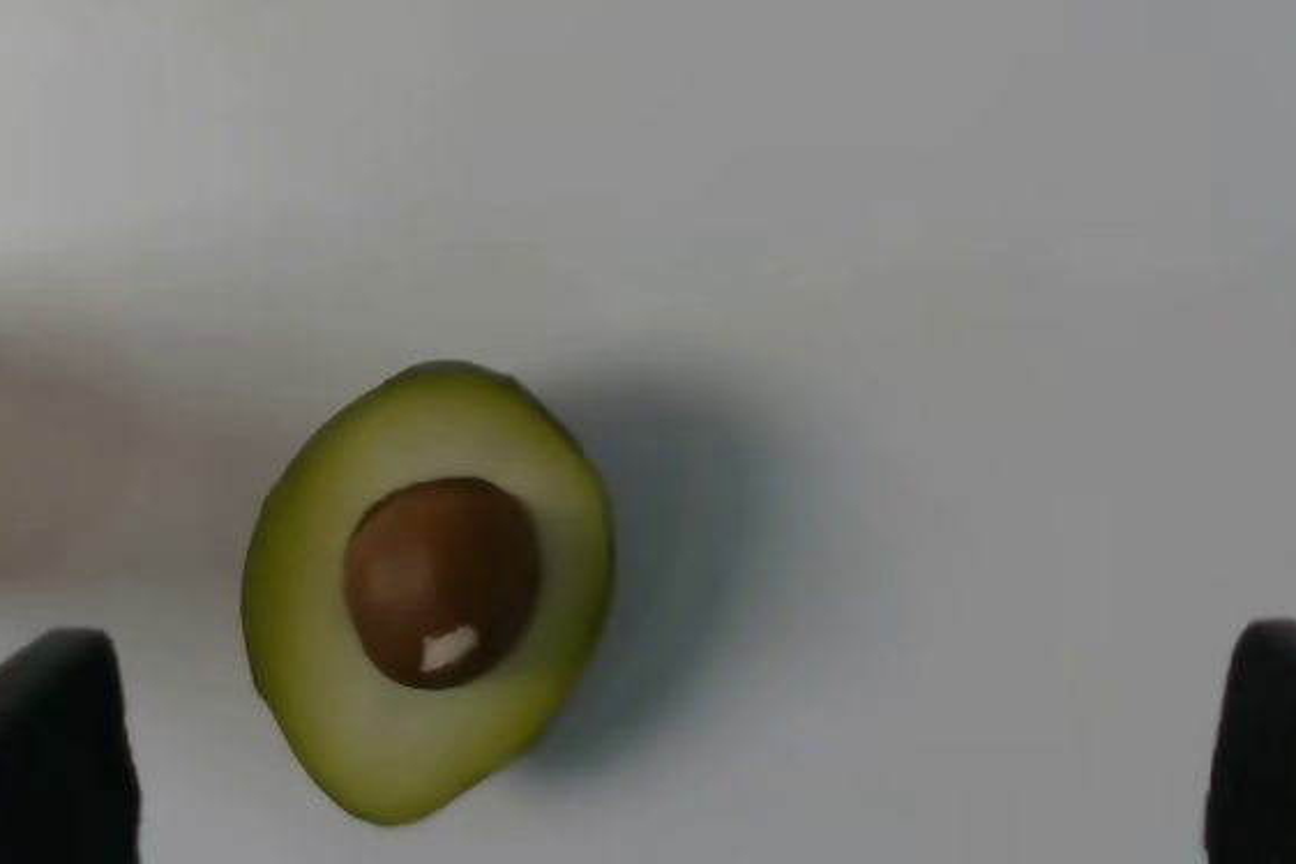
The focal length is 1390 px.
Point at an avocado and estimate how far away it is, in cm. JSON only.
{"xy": [427, 577], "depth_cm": 23.8}
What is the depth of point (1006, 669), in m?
0.282
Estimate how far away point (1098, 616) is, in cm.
27.9
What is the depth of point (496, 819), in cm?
29.4
